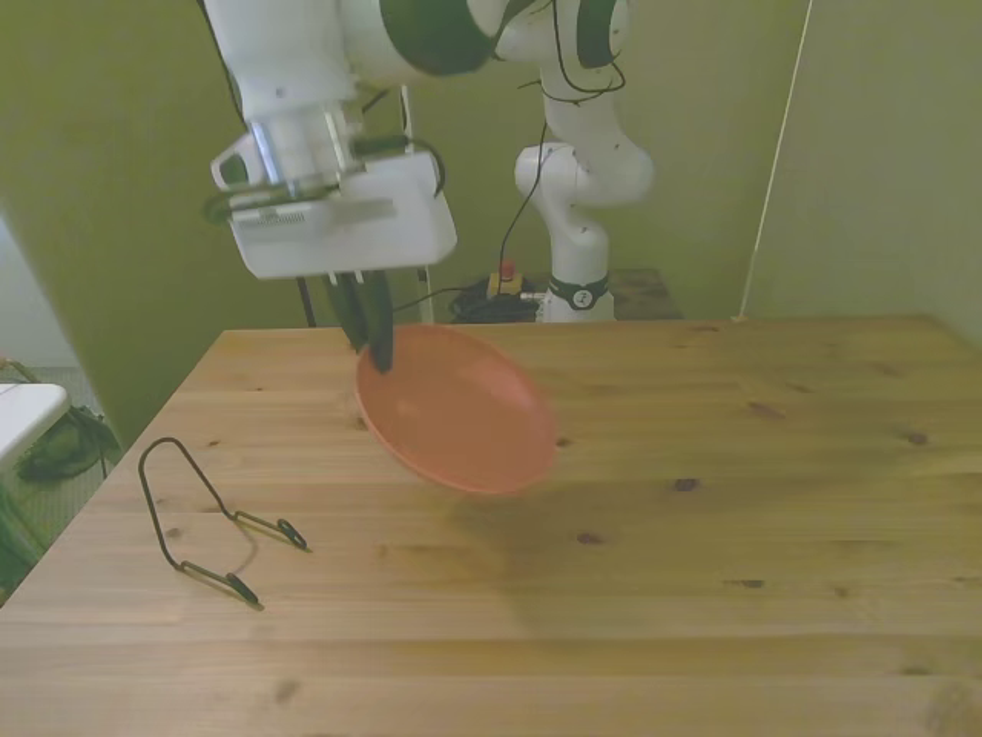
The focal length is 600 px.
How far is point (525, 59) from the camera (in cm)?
81.2
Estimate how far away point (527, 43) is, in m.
0.779
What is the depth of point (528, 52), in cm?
79.3
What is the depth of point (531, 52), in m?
0.791
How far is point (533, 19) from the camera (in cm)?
74.9
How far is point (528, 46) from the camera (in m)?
0.782
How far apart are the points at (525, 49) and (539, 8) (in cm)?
6.1
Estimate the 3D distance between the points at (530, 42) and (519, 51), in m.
0.025
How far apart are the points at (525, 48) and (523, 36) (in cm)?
1.7
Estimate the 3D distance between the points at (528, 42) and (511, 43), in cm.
2.6
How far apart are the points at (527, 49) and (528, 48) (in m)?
0.004
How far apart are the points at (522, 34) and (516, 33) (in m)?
0.009
